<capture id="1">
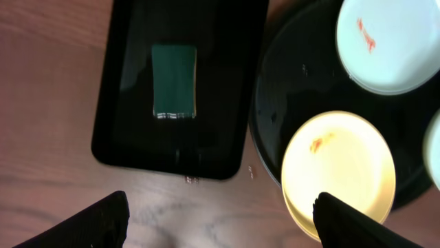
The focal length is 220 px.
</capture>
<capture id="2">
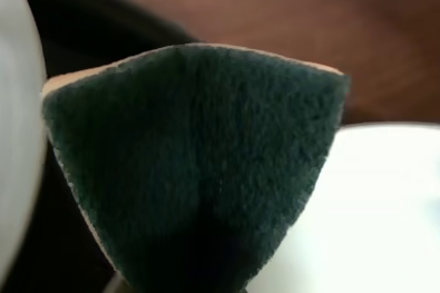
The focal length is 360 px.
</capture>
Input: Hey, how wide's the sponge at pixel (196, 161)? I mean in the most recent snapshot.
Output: Approximately 4.8 cm
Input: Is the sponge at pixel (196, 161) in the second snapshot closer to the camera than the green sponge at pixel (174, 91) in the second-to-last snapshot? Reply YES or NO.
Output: YES
